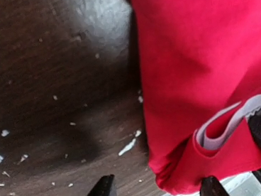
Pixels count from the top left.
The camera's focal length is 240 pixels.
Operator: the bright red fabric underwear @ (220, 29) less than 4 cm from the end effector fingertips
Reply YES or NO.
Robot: NO
